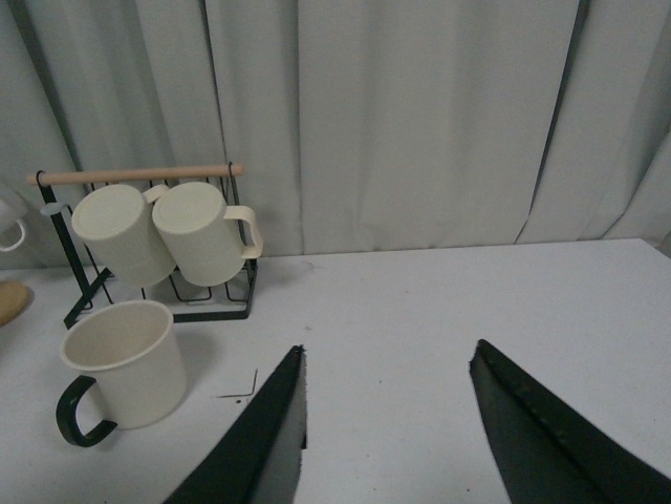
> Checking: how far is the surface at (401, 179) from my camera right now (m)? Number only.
0.58
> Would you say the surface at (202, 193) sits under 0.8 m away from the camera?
yes
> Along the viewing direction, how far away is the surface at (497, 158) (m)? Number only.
0.56
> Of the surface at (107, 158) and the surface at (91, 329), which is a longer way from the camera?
surface at (107, 158)
